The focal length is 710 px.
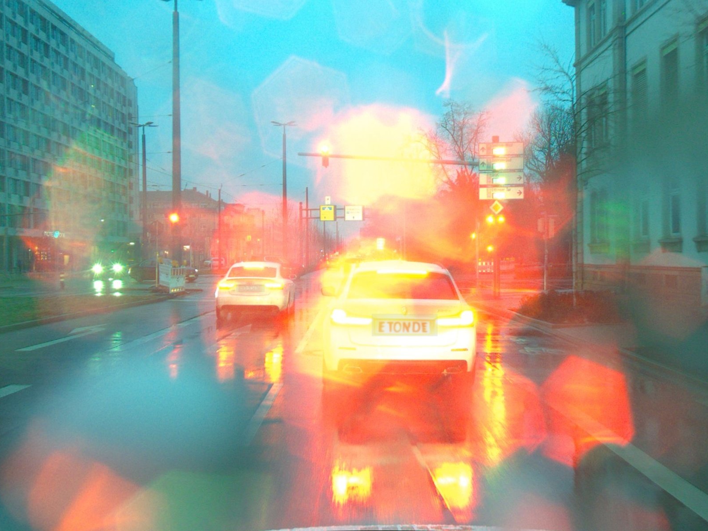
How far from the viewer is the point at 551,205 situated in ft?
92.2

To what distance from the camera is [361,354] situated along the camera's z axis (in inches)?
295

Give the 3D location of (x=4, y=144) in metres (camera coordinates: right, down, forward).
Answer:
(-37.98, -12.55, 79.00)

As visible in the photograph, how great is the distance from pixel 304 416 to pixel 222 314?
33.6 feet

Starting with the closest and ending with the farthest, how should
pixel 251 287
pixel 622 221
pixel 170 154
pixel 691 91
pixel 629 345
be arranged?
pixel 629 345, pixel 251 287, pixel 691 91, pixel 622 221, pixel 170 154

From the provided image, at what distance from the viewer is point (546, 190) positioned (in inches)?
1105

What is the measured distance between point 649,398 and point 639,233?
1779 centimetres

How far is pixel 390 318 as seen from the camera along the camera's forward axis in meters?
7.58

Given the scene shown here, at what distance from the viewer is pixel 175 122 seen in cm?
3053

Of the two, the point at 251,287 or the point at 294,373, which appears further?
the point at 251,287

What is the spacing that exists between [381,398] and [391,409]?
16 cm

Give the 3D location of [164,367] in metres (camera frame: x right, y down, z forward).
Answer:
(-2.66, 1.38, 10.16)

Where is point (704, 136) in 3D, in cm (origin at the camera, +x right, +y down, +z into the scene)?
(983, -344, 1971)

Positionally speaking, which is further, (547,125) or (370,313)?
(547,125)

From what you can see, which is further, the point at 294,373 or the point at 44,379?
the point at 44,379

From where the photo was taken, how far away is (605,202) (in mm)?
27991

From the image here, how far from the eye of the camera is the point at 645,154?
2379 cm

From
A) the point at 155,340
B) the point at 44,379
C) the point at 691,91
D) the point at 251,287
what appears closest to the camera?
the point at 44,379

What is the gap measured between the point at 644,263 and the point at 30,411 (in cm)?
2146

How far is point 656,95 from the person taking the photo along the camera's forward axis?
75.4 feet

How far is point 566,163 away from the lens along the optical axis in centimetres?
2781

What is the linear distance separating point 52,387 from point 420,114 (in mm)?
22054

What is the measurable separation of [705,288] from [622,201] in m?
7.01
